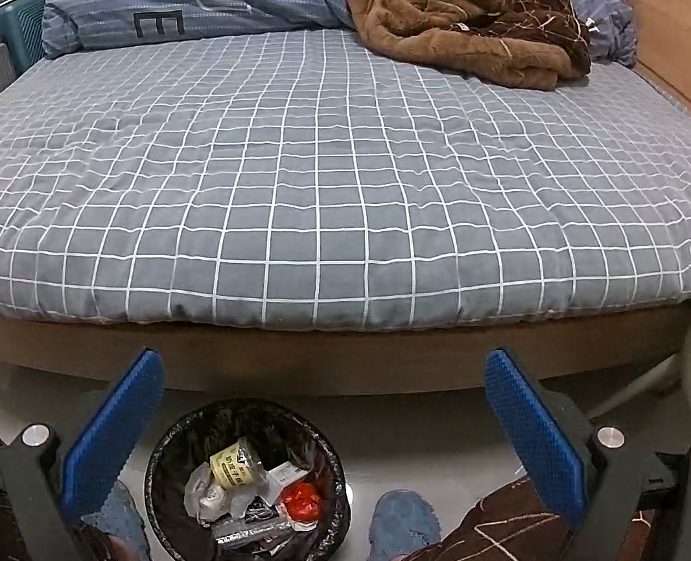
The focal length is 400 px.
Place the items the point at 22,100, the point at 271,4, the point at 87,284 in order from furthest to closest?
the point at 271,4, the point at 22,100, the point at 87,284

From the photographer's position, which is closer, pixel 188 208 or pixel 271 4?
pixel 188 208

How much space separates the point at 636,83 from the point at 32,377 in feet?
6.343

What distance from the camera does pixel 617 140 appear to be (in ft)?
1.962

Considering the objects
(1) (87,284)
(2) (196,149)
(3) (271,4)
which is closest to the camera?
(1) (87,284)

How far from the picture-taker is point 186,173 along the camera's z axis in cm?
47.6

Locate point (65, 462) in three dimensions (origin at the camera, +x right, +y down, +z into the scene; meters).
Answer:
(-0.060, 0.042, 0.064)

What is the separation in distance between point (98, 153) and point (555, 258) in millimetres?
643

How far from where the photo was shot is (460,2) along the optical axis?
764mm

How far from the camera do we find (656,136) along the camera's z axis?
25.07 inches

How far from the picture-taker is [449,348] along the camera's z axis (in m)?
0.478

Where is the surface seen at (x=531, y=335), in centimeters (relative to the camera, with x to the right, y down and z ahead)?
(23.5, 7.4, 46.8)

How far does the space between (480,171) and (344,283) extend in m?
0.264

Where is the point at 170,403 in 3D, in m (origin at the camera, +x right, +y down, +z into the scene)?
(-0.371, 0.273, 0.777)

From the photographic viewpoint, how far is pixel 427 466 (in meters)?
0.744

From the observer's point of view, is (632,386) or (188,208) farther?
(632,386)

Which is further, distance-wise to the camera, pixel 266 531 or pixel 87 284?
pixel 266 531

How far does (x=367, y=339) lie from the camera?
0.454 m

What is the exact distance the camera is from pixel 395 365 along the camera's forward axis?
506mm

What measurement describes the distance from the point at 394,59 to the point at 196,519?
3.310ft

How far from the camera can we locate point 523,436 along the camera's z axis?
0.095m

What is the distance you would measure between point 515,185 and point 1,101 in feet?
3.990

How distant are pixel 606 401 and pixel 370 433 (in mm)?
489
